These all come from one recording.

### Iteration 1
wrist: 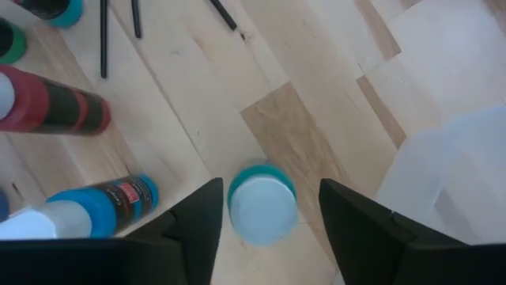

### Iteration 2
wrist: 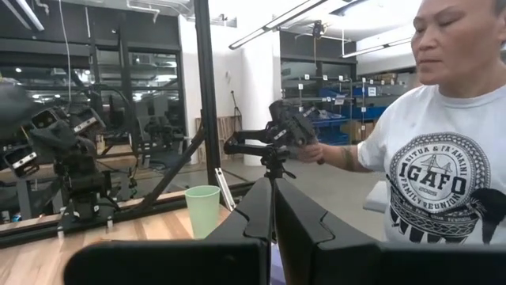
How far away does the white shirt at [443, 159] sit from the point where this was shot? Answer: Approximately 50.4 cm.
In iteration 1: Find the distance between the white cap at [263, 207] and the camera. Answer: Approximately 9.9 cm.
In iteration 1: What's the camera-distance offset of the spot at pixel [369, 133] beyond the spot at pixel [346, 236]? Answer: Approximately 11.7 cm.
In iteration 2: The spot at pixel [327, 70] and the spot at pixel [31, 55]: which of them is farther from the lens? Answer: The spot at pixel [327, 70].
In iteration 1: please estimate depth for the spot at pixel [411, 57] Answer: Approximately 19.7 cm.
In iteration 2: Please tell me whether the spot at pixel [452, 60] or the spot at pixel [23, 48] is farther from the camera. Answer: The spot at pixel [23, 48].
